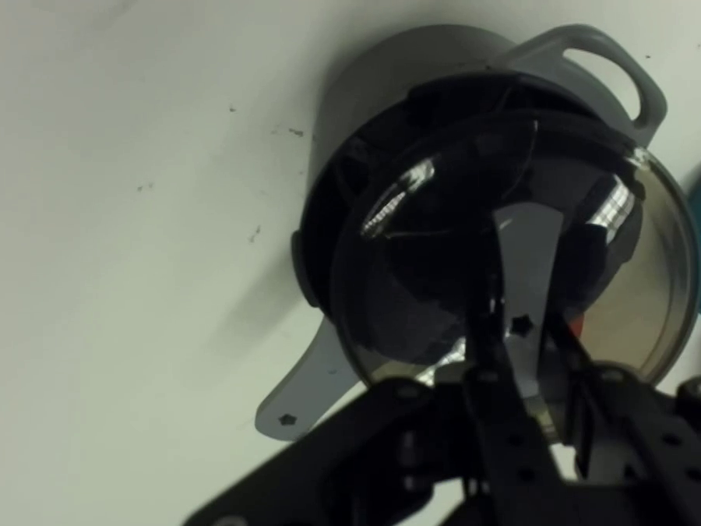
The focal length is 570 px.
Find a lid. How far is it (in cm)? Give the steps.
Position in the image: (423, 240)
Edges: (336, 246), (697, 246)
Size in the image = 697 − 336 = 361 px
Real size ≈ 10.6 cm
Depth = focal length × real size / size in the image = 570 × 10.6 / 361 = 16.7 cm
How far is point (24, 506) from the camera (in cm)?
39.5
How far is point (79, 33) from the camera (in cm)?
22.2
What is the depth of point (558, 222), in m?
0.158
